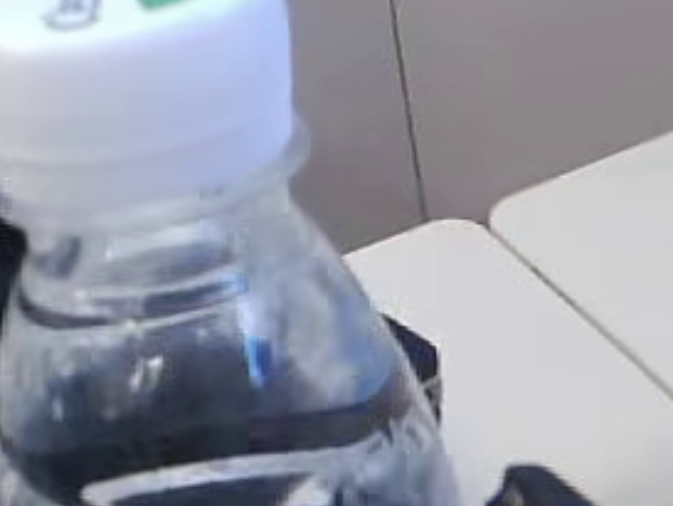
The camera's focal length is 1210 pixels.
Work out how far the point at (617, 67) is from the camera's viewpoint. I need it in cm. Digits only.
153.8
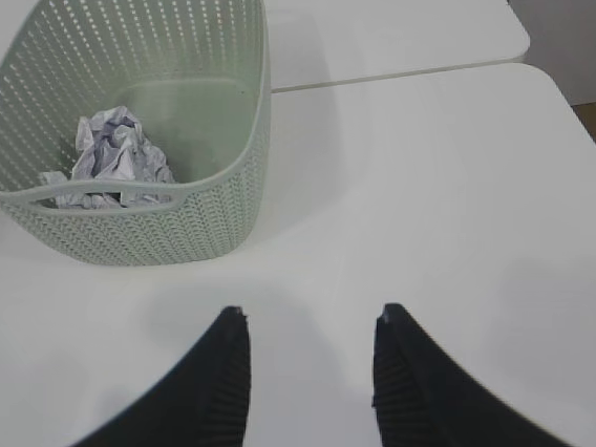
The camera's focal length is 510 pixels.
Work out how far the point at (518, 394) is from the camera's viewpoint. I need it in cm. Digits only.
27.1
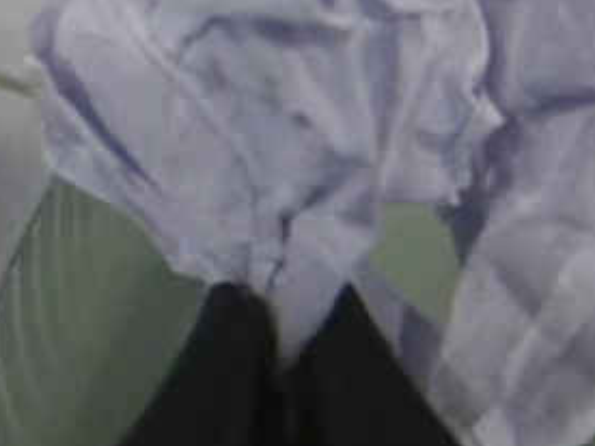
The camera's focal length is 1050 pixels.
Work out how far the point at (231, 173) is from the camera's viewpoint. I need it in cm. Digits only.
10.8
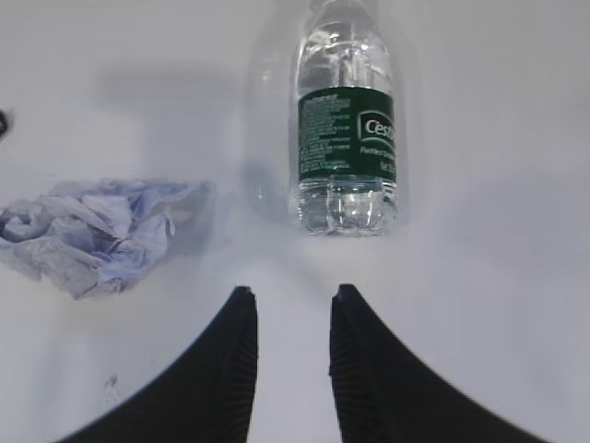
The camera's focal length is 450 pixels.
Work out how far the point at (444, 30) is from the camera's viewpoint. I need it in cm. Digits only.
34.0
